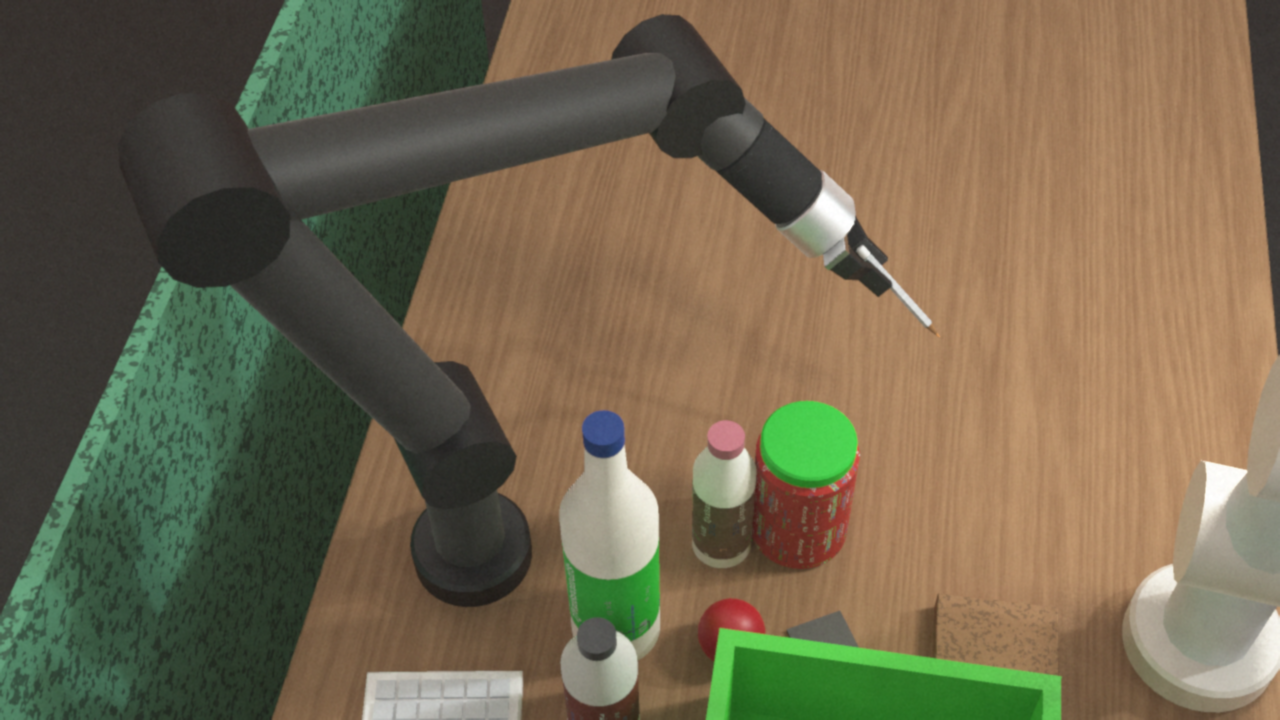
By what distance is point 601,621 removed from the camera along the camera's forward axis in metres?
1.185

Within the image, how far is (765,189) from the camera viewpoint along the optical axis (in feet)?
4.208

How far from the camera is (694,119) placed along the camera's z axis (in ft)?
4.061

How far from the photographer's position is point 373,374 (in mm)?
1090

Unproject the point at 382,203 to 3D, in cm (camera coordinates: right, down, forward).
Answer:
(-33.4, -20.3, 203.3)

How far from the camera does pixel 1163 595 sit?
131.7 centimetres

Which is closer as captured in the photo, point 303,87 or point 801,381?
point 801,381

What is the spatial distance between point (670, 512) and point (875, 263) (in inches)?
11.38

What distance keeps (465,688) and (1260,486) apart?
0.652 metres

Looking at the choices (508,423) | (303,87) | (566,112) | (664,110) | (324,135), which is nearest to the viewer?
(324,135)

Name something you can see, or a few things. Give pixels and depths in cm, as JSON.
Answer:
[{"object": "bottle", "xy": [611, 539], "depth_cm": 117.0}]

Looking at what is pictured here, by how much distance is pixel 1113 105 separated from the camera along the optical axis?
171.8cm

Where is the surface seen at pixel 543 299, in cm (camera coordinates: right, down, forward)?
(-9.7, -6.1, 156.8)

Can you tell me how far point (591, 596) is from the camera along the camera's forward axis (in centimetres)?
123.4

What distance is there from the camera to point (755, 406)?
1.484 metres

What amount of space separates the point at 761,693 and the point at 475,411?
325 mm

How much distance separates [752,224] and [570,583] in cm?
52.0

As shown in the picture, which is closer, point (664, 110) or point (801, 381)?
point (664, 110)
